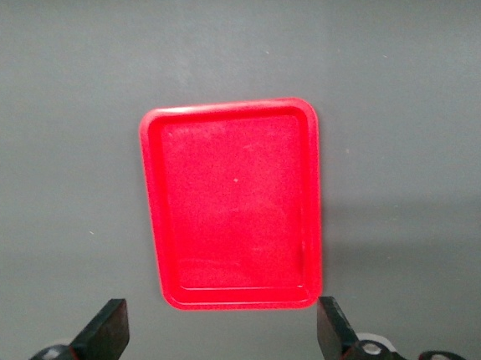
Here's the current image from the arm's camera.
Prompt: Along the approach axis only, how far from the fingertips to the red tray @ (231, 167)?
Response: 35.9 cm.

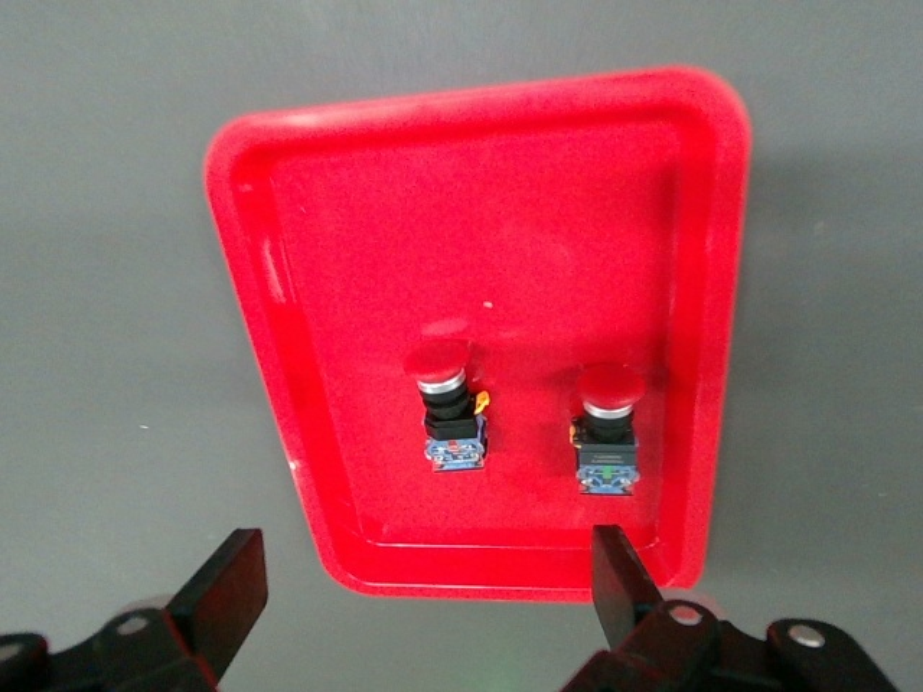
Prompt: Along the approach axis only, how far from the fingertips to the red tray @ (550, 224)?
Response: 14.9 cm.

